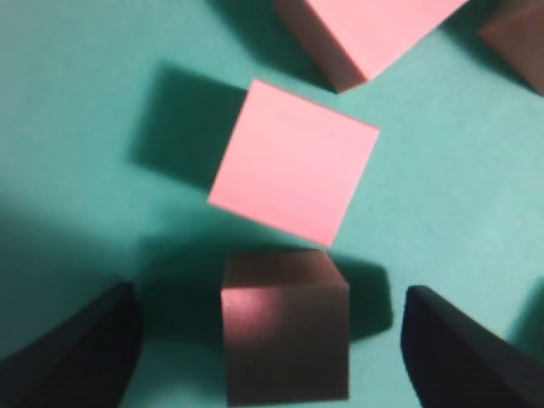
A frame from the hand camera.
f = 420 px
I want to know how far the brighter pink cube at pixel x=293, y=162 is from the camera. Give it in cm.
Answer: 9.3
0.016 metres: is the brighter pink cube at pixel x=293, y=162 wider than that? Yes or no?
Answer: yes
